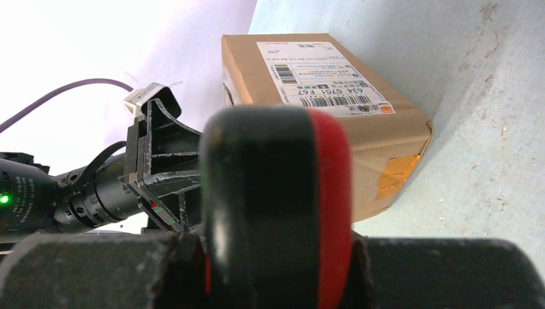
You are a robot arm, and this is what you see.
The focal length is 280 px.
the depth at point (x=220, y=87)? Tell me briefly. Estimated at 27.6 inches.
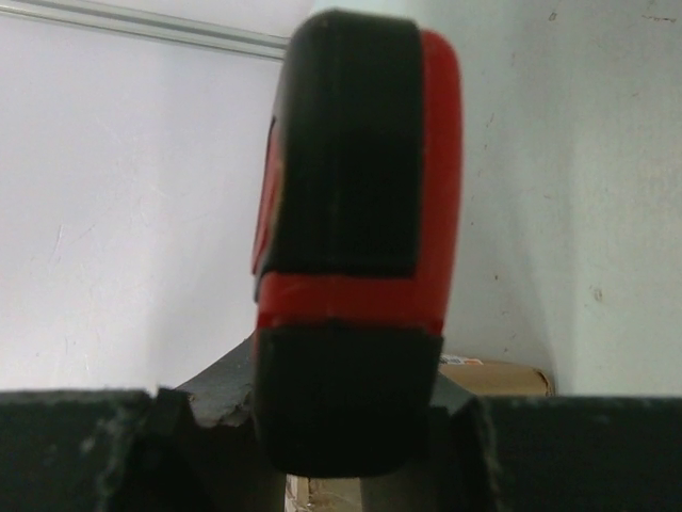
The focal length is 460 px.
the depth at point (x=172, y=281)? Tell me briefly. Estimated at 27.8 inches.
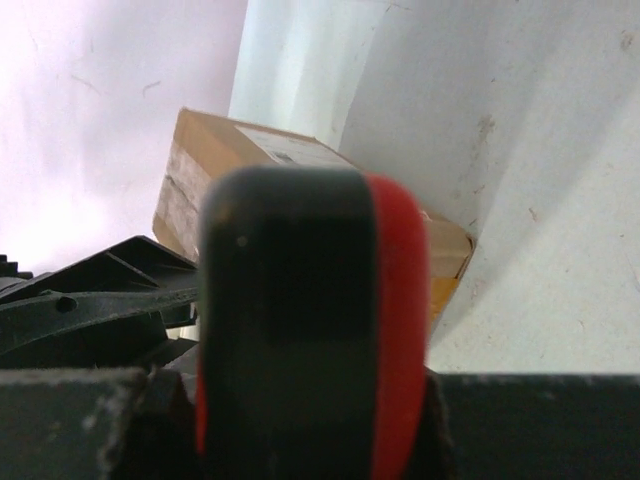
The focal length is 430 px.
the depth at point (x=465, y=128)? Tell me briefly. Estimated at 9.8 inches.
